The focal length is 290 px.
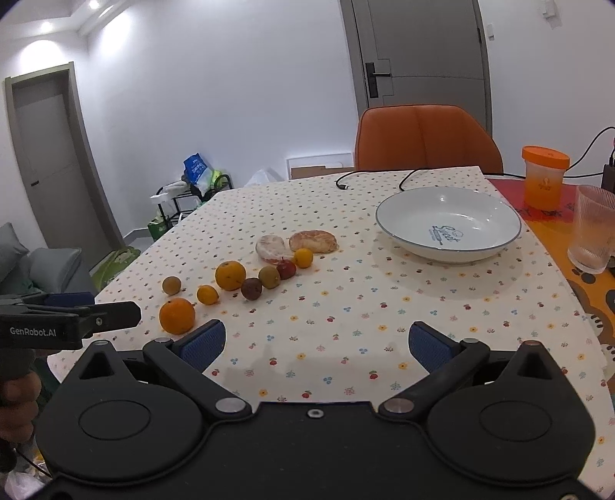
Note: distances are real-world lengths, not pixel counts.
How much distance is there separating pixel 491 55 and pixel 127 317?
200.1cm

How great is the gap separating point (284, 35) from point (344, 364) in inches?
76.96

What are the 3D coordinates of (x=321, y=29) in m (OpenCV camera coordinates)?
(0.037, -1.417, 1.392)

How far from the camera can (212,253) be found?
1.484ft

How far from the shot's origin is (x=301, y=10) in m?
1.336

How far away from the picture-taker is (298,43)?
147.4 cm

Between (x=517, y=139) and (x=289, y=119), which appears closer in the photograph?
(x=517, y=139)

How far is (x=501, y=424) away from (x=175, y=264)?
1.583 ft

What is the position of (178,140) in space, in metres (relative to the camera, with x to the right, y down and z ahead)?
(-1.103, -0.920, 1.982)

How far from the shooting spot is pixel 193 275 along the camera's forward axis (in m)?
0.399

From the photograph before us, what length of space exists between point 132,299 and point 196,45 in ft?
6.769

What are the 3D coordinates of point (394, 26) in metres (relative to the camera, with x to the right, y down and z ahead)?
(0.477, -1.396, 1.292)

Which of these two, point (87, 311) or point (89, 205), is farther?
point (89, 205)

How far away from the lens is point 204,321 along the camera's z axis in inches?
12.16

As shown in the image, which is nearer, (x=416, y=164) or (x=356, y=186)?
(x=356, y=186)

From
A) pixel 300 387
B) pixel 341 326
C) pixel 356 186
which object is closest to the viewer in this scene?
pixel 300 387

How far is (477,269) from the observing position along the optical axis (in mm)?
309

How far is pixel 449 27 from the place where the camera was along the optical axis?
120.4cm

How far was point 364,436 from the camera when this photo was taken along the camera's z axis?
0.156 ft

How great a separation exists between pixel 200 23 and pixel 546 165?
2.233m

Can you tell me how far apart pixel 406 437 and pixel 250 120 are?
6.811 feet

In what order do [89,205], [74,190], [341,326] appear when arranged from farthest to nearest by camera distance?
[89,205] → [74,190] → [341,326]

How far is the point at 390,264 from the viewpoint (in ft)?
1.145
